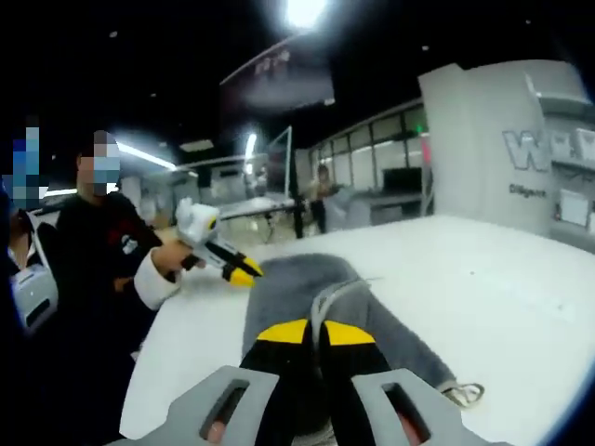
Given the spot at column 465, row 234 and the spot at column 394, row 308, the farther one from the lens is the spot at column 465, row 234.
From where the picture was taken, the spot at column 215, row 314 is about 270 millimetres away.
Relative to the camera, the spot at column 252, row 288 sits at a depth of 339 millimetres.
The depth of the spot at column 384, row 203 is 2174 millimetres.
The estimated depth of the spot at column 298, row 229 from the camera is 842 millimetres.
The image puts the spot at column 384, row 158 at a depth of 3751 millimetres.
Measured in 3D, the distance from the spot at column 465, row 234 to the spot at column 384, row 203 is 1694 millimetres.
